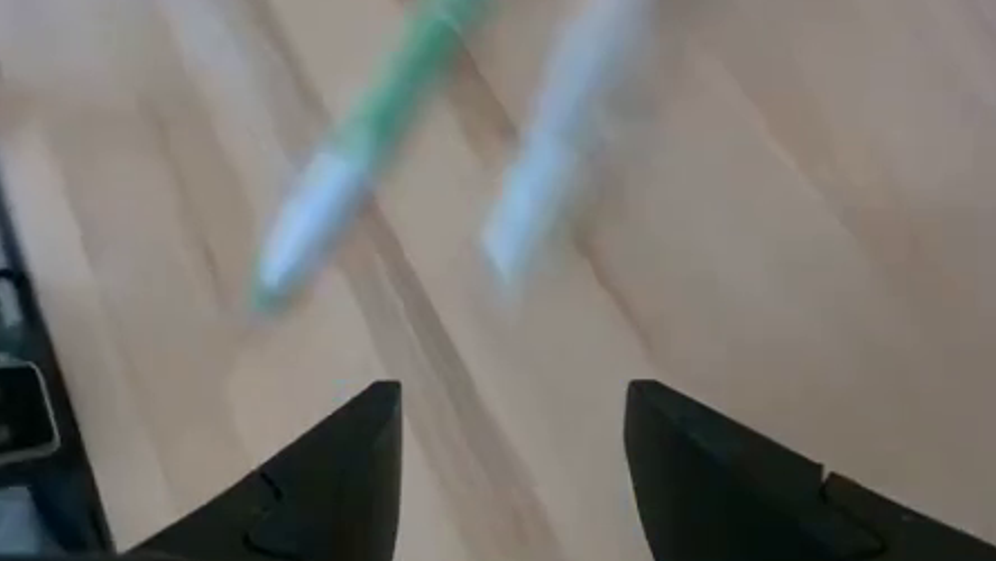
Q1. What's the image-vertical offset of the toothbrushes @ (393, 79) from the gripper's line in the wrist camera?
A1. 38 millimeters up

Q2. what's the forward distance to the toothbrushes @ (393, 79) from the fingertips along the gripper's axis
A2. around 114 millimeters

Q3. What lateral offset separates the toothbrushes @ (393, 79) from the gripper's fingertips?
A3. 25 millimeters left

